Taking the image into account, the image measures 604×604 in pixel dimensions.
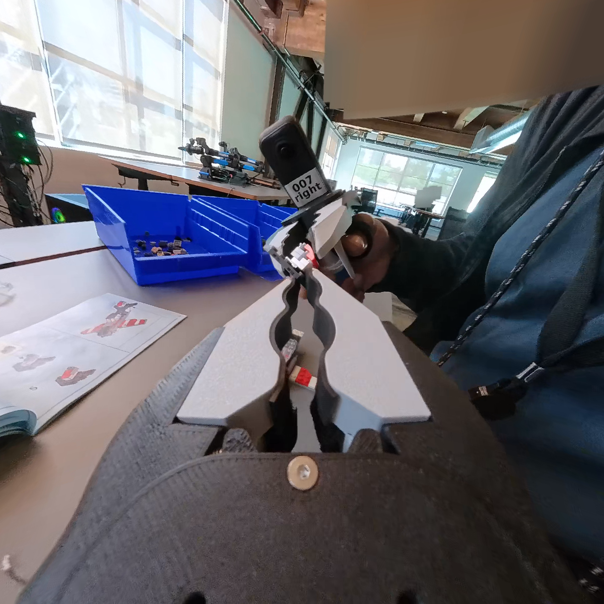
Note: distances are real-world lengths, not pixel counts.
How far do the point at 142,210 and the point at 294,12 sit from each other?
5.599m

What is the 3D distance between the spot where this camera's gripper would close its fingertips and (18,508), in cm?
22.4

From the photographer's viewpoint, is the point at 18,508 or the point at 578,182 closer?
the point at 18,508

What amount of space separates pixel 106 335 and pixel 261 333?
0.298 meters

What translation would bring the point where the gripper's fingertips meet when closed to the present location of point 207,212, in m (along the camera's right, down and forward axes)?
(-0.221, -0.193, 0.439)

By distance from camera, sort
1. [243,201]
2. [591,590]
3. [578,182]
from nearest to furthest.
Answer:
[591,590] < [578,182] < [243,201]

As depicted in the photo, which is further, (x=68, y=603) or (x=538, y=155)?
(x=538, y=155)

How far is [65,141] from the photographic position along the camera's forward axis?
2.313 metres

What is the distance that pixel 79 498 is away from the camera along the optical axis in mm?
165

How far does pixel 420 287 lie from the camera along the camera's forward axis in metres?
0.322

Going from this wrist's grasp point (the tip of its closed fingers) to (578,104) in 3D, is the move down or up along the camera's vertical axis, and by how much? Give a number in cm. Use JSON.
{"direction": "up", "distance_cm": 13.5}

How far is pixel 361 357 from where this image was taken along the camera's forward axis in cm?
8.1

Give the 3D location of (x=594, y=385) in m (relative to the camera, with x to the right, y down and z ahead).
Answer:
(0.171, 0.049, 0.148)

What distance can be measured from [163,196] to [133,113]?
323.2 centimetres

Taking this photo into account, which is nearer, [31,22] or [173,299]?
[173,299]

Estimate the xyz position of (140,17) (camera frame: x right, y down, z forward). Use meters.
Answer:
(-1.629, -2.872, 2.555)

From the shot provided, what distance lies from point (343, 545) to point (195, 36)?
4.795 meters

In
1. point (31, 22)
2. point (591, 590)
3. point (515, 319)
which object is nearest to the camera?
point (591, 590)

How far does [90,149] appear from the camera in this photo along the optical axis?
2.498m

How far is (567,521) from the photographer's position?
148 millimetres

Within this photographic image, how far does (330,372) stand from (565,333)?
0.599ft

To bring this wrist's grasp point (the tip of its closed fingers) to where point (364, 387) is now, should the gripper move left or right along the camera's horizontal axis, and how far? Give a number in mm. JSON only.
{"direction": "right", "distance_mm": 17}

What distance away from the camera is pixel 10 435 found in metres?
0.187

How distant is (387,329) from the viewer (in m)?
0.092

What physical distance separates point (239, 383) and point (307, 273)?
0.070 m

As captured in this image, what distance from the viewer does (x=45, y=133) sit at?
2.153 meters

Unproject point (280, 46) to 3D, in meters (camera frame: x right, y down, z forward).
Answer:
(-0.370, -4.393, 4.356)
